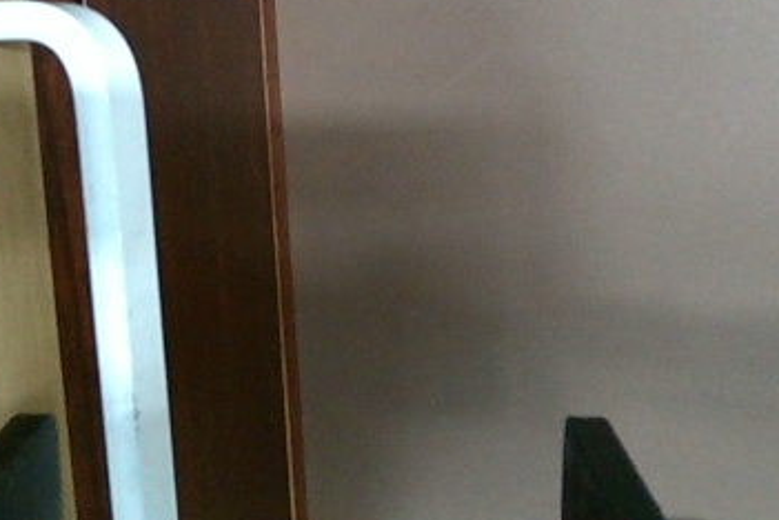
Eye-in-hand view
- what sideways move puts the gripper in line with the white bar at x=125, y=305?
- Left 34 millimetres.
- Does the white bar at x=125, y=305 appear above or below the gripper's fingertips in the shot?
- Above.
